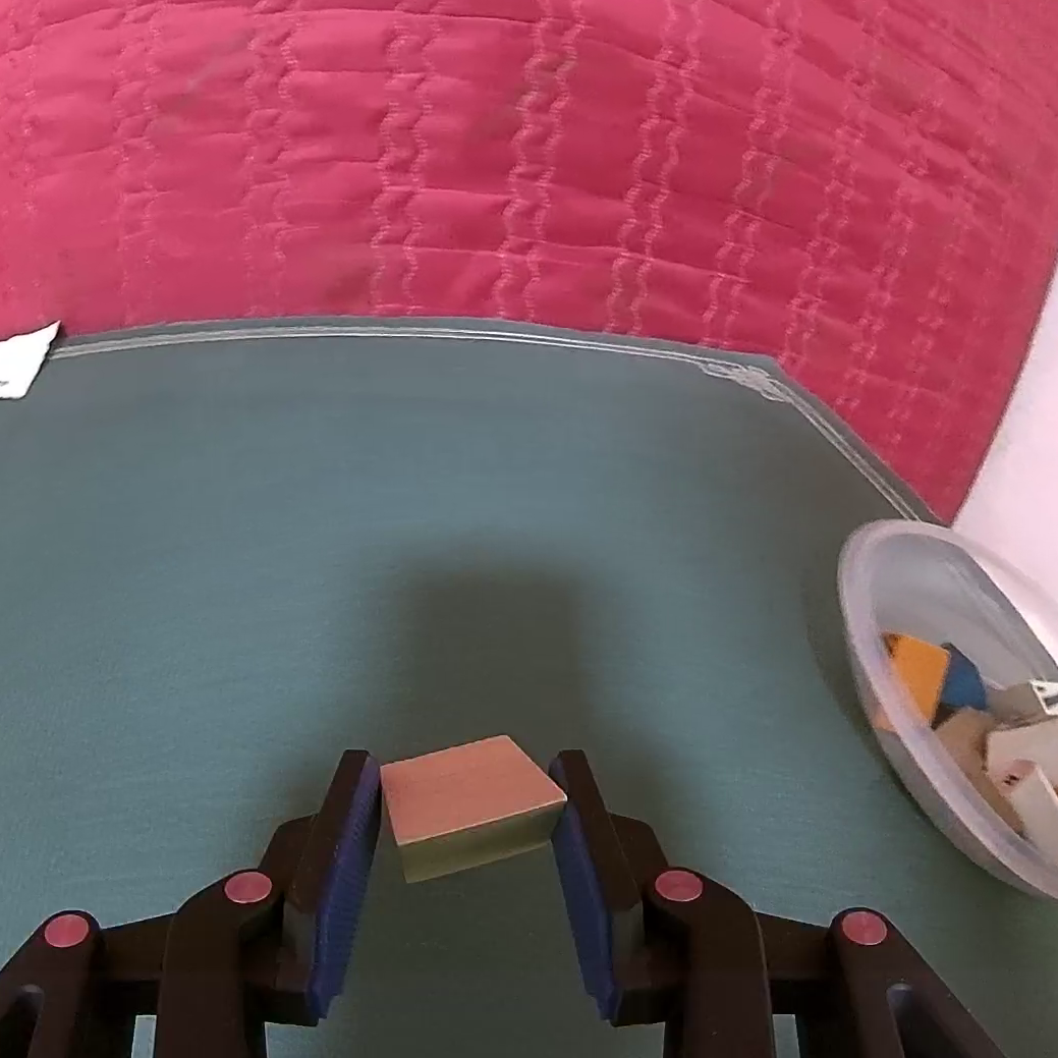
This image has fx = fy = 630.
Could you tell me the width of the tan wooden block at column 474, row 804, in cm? 3.1 centimetres
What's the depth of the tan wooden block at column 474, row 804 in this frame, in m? About 0.112 metres from the camera.
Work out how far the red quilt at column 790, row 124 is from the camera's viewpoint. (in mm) That's 374 millimetres.
